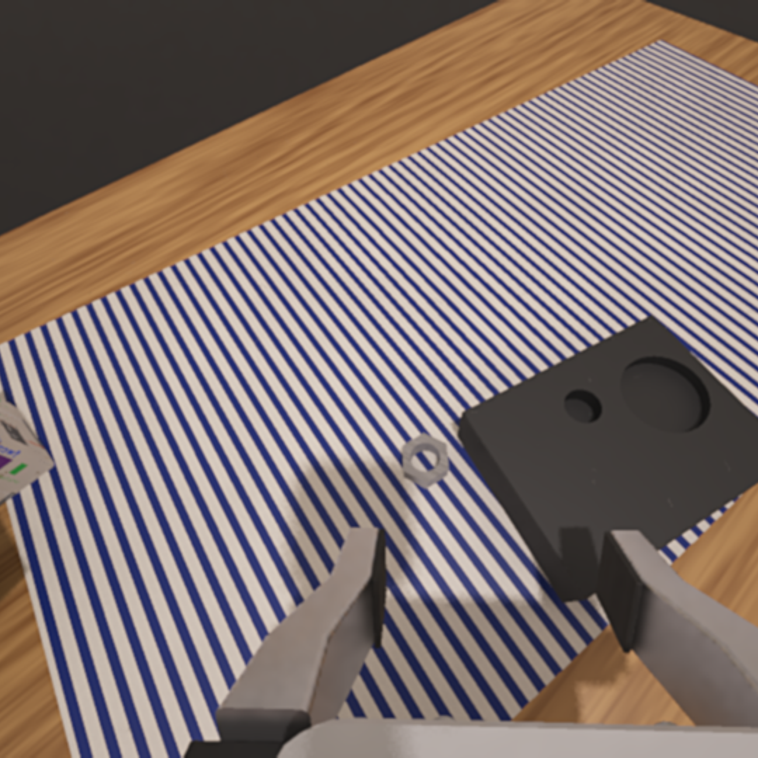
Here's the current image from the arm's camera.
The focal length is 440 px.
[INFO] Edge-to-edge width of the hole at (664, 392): 3.6 centimetres
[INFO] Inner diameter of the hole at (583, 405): 1.5 centimetres
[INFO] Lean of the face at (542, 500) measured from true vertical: 90 degrees
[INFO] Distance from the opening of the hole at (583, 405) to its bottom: 0.9 centimetres
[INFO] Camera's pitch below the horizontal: 60 degrees
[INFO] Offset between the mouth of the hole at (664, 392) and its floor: 0.6 centimetres
